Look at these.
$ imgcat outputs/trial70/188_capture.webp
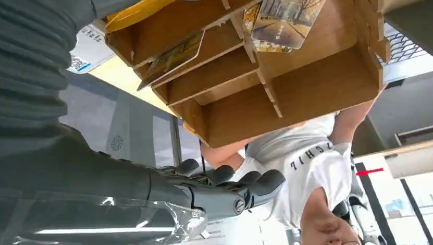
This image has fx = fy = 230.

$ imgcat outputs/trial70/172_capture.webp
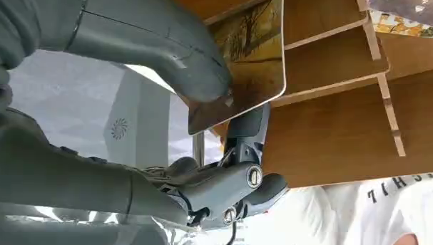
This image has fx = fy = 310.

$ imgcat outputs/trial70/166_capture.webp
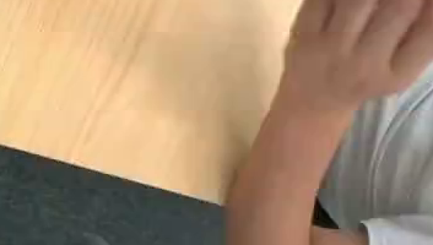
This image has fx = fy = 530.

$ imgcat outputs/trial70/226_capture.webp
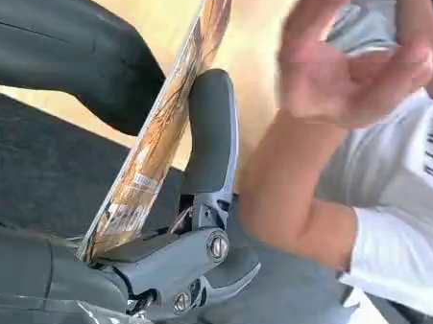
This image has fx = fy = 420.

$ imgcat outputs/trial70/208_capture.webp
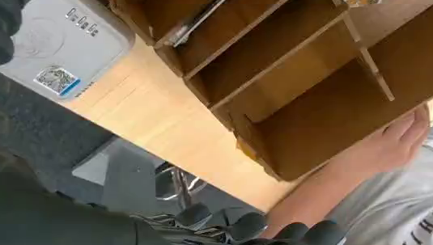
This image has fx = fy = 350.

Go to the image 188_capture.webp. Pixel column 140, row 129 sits 140 centimetres from the camera.
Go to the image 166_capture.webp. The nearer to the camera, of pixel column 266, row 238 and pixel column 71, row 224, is pixel column 266, row 238.
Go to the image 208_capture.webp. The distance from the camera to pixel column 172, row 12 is 21 centimetres.
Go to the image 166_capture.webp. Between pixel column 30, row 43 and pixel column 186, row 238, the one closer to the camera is pixel column 30, row 43.
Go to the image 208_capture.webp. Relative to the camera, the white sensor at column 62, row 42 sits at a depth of 25 centimetres.
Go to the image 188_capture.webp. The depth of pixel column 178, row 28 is 18 centimetres.
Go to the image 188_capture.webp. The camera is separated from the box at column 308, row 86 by 24 centimetres.
